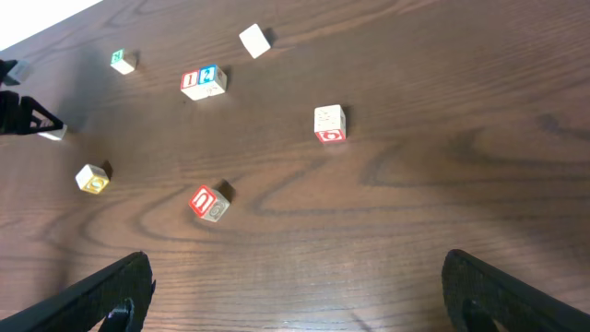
Starting from the current fingertip position, how should the arm move in the gripper frame to reach the plain pale cube at (254, 41)? Use a full sentence.
Answer:
Using the gripper's own axes, the move from the fingertips to the plain pale cube at (254, 41) is 5.7 cm to the left, 5.4 cm up and 39.4 cm forward.
